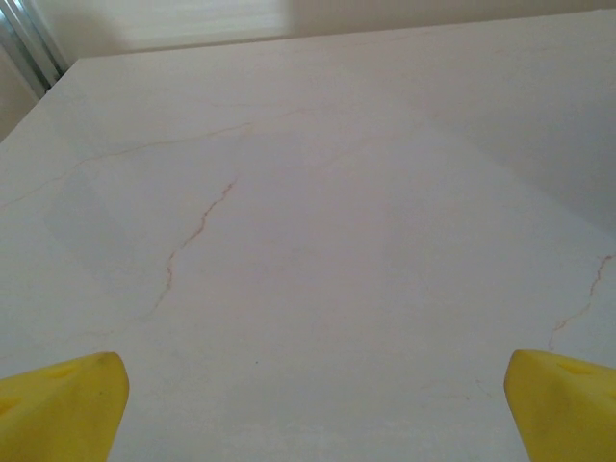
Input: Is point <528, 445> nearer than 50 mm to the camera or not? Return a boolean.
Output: false
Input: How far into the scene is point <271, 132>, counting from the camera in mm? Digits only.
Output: 279
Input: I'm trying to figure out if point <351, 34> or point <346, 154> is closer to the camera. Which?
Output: point <346, 154>
